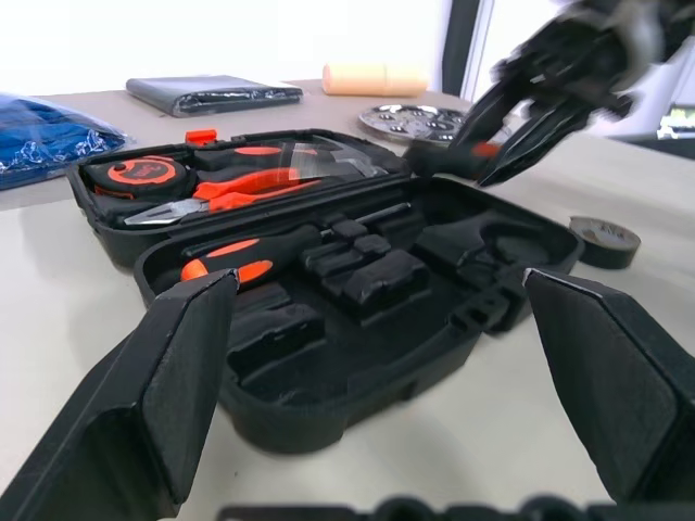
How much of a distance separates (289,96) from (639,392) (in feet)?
2.09

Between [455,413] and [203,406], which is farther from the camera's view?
[455,413]

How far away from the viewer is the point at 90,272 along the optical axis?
8.80 inches

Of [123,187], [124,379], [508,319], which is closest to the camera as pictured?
[124,379]

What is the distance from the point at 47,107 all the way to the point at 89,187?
0.15m

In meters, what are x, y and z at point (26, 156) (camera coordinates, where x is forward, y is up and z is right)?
(0.315, 0.079, -0.238)

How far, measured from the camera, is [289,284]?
0.23m

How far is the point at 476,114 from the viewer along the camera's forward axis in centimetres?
29.5

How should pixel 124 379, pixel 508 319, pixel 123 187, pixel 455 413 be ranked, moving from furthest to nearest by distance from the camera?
pixel 123 187 → pixel 508 319 → pixel 455 413 → pixel 124 379

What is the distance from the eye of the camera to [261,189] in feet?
1.00

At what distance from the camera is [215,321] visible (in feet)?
0.28

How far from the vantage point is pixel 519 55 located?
27.2cm

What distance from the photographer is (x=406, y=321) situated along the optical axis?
0.21 m

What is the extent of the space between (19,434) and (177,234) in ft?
0.37

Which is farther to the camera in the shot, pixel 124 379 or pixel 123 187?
pixel 123 187

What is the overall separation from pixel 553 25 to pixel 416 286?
186 mm

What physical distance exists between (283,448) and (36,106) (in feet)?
1.23

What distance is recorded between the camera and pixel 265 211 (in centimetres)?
25.8

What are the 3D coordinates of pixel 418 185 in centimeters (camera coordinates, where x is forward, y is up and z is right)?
(33.0, 5.9, 5.5)

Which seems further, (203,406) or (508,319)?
(508,319)

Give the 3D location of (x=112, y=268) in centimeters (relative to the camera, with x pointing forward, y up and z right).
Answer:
(22.9, -0.3, -12.6)

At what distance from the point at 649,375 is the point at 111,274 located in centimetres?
23.5

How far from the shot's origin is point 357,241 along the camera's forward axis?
0.810 ft
